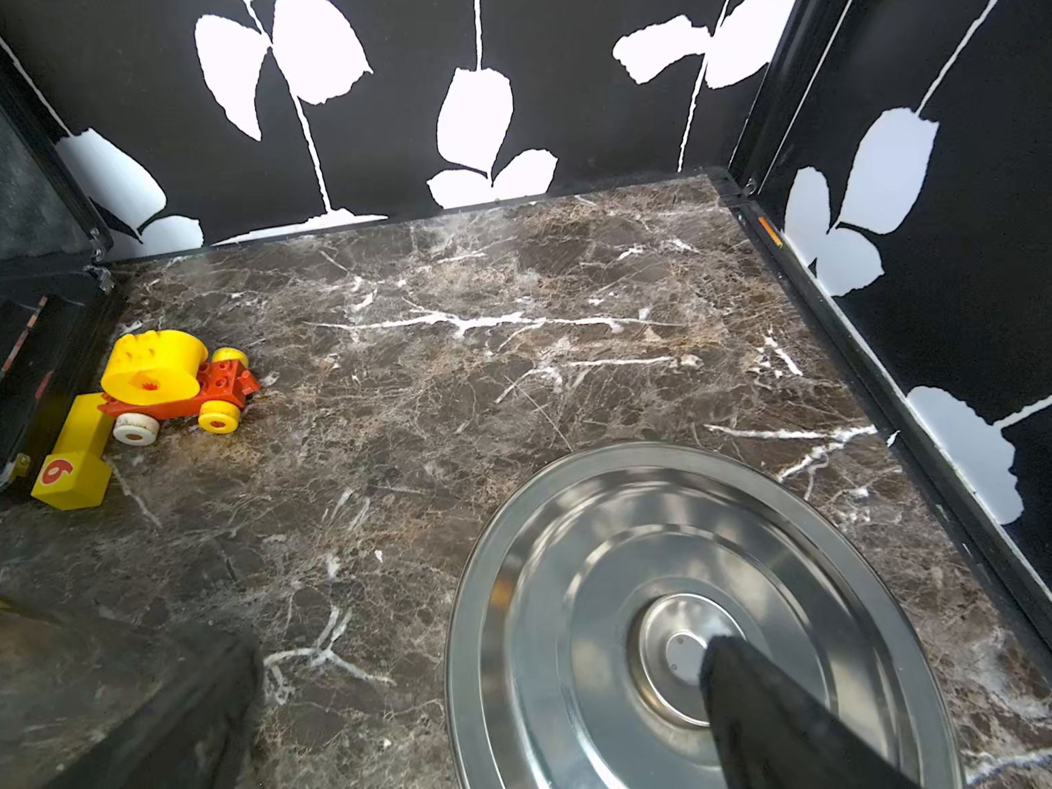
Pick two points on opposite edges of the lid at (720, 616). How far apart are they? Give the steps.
Actual size ≈ 26.3 cm
Endpoints: (452, 616), (904, 616)
Size in pixels = 904 − 452 = 452 px
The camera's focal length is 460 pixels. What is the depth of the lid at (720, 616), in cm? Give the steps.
Depth = focal length × actual size / size in pixels = 460 × 26.3 / 452 = 26.8 cm
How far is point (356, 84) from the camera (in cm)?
41.2
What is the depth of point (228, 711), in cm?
8.4
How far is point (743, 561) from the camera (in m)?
0.270
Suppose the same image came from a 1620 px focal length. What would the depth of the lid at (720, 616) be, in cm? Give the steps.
Depth = focal length × actual size / size in pixels = 1620 × 26.3 / 452 = 94.3 cm
